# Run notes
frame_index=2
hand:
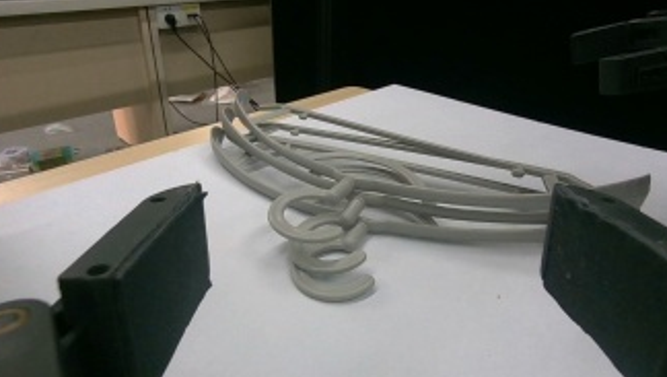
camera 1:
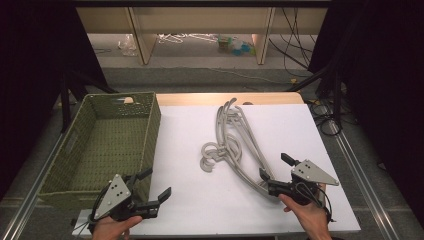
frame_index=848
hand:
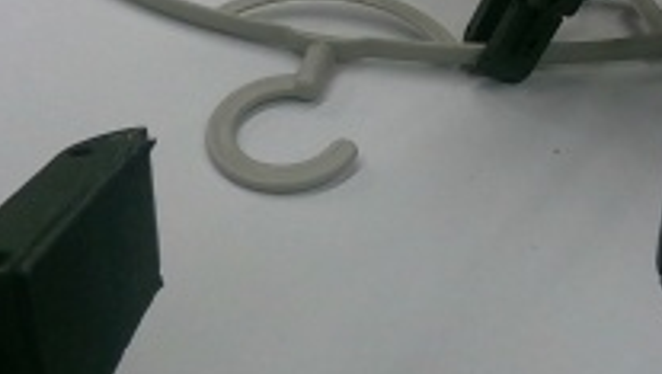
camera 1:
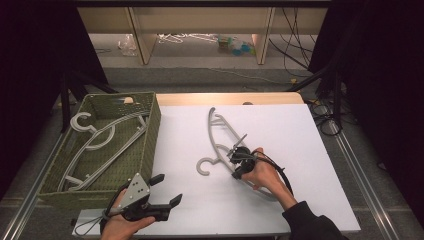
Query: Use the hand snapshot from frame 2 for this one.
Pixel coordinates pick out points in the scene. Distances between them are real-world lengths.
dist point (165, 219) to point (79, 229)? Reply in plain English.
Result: I get 34.2 centimeters.
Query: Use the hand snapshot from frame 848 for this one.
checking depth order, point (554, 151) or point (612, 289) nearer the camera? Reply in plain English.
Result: The closer one is point (612, 289).
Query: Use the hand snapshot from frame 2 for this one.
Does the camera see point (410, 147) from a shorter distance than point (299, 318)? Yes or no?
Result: No.
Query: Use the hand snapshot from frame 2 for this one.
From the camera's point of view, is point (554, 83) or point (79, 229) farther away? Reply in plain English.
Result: My answer is point (554, 83).
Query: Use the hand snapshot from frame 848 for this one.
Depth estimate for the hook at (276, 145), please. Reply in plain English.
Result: It's roughly 28.5 centimeters from the lens.
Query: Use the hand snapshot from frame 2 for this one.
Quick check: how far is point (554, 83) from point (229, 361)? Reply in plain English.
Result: Around 101.7 centimeters.
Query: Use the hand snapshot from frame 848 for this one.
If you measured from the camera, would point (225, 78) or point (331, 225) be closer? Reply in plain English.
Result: Point (331, 225) is nearer the lens.
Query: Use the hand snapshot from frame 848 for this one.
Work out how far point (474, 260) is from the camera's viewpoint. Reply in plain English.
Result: Close to 24.7 centimeters.
